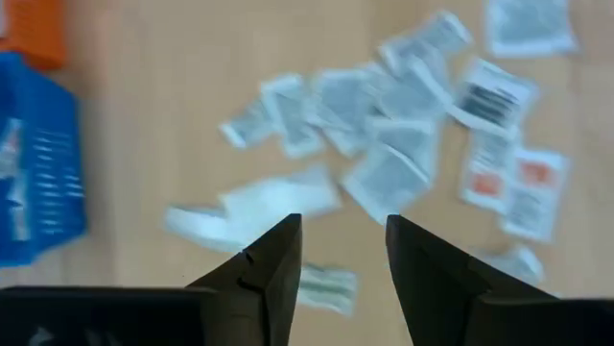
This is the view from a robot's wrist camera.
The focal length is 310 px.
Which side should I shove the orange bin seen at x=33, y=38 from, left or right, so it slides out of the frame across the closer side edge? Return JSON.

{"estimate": "right"}

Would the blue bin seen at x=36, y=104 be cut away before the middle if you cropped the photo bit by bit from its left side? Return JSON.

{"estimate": "yes"}

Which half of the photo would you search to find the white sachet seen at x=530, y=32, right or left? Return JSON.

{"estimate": "right"}

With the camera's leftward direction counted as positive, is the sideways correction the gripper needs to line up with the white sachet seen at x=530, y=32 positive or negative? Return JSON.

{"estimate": "negative"}

